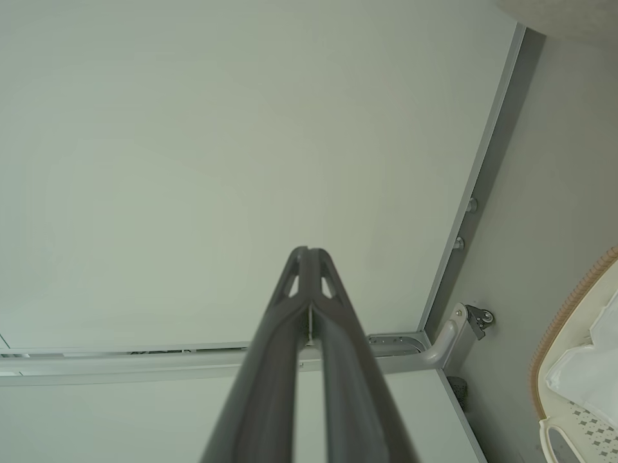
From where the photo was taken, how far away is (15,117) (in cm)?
51.7

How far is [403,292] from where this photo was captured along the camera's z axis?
2.779ft

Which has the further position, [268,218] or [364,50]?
[268,218]

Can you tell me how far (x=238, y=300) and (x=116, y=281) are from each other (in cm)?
29.3

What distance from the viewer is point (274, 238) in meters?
0.72

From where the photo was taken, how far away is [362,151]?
2.060ft

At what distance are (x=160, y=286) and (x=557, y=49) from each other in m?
0.93

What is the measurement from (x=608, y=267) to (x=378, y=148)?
0.40m

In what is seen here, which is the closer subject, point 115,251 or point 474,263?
point 115,251

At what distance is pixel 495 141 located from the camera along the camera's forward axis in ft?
2.28

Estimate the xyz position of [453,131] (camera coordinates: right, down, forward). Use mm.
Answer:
(281, -195, 619)

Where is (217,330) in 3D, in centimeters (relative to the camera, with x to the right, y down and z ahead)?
(-24.8, 27.0, 85.0)

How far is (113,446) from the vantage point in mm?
610

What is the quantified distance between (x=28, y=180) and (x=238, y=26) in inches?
19.52

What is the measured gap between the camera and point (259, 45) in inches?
20.25

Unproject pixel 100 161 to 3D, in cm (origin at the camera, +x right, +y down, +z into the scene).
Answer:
(-39.6, -13.4, 57.7)

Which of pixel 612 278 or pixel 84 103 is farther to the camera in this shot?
pixel 84 103

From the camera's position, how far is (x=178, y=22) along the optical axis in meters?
0.48

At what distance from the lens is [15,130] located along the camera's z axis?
0.53 metres

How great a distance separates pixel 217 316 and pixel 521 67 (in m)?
0.88

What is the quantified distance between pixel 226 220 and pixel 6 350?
0.72 metres

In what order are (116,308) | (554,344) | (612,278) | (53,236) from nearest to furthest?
(612,278) → (554,344) → (53,236) → (116,308)

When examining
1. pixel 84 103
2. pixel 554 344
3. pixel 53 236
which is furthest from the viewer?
pixel 53 236
